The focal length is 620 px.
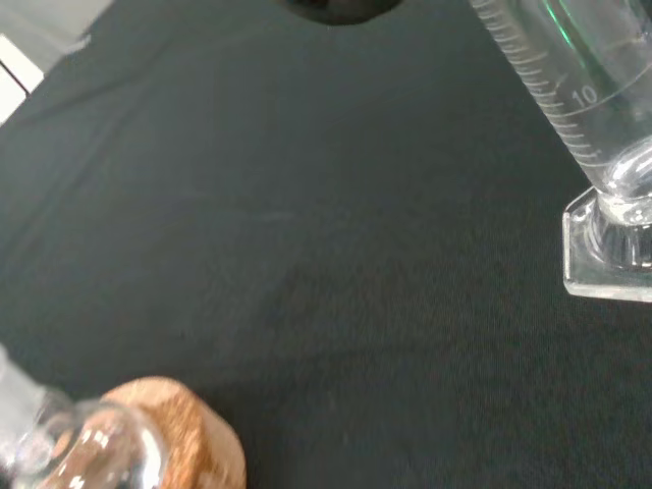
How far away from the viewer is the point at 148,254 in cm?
36.5

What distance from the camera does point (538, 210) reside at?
246mm

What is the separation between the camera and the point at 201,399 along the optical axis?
10.33 inches

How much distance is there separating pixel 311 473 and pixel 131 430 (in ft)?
0.204

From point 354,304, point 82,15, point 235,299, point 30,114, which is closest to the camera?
point 354,304

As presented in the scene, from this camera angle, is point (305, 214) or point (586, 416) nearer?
point (586, 416)

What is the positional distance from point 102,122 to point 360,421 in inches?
17.26

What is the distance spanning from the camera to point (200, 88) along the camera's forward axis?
19.97 inches

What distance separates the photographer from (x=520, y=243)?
23.9cm

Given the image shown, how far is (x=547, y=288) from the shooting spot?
8.62 inches

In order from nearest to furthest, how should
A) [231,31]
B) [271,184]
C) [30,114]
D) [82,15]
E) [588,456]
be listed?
1. [588,456]
2. [271,184]
3. [231,31]
4. [30,114]
5. [82,15]

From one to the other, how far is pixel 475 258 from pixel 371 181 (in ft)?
0.277

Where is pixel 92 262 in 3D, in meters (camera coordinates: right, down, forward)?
(-0.148, 0.011, 0.391)

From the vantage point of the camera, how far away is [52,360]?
0.336 m

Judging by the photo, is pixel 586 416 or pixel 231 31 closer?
pixel 586 416

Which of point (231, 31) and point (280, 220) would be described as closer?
point (280, 220)

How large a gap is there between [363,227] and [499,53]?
0.130 meters

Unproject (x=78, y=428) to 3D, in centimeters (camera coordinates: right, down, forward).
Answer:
(-8.1, 5.9, 20.3)

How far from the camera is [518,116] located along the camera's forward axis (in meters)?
0.292

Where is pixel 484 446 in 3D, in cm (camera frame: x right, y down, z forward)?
(4.7, 6.1, 19.1)

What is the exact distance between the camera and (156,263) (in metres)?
0.354

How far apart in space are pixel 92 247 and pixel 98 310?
0.070m

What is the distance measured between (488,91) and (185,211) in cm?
18.8
